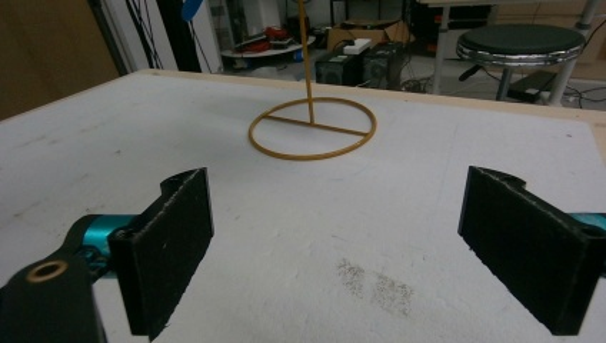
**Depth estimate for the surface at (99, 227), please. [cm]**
7.1

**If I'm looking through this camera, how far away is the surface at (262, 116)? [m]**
0.422

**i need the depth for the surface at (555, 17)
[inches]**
65.4

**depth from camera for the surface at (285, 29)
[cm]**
283.9

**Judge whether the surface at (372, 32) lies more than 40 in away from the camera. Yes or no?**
Yes.

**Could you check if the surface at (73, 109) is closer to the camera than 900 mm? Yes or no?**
Yes.

